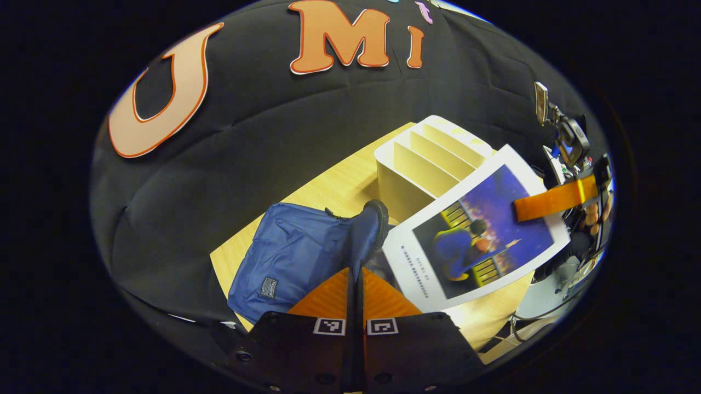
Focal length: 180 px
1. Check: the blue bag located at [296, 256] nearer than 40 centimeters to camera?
Yep
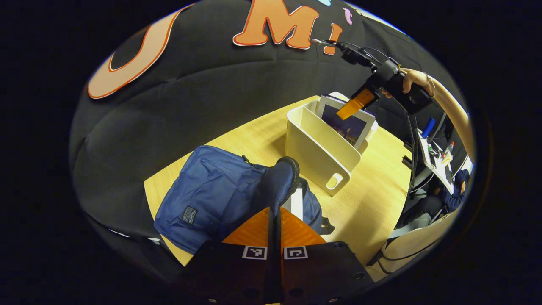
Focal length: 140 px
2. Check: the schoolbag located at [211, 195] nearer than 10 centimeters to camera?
Nope
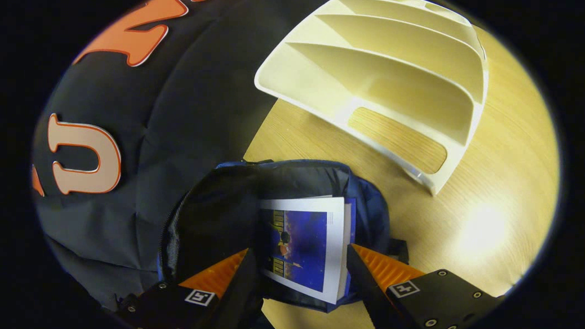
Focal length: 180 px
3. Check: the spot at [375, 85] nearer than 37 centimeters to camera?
Yep
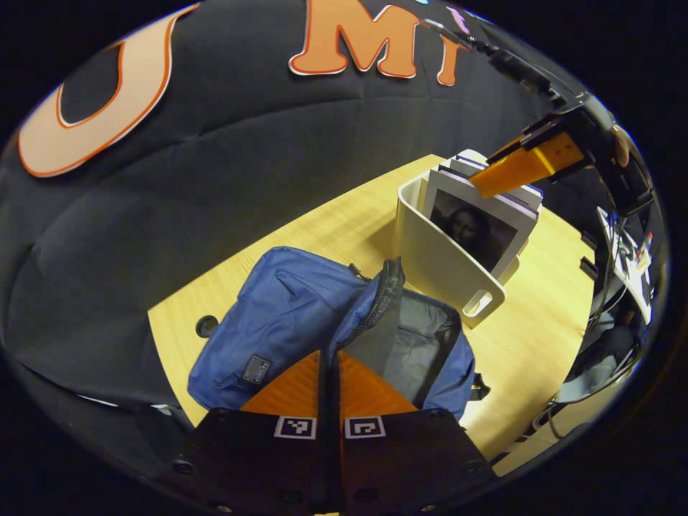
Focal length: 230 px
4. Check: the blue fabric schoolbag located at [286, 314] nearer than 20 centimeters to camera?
Nope
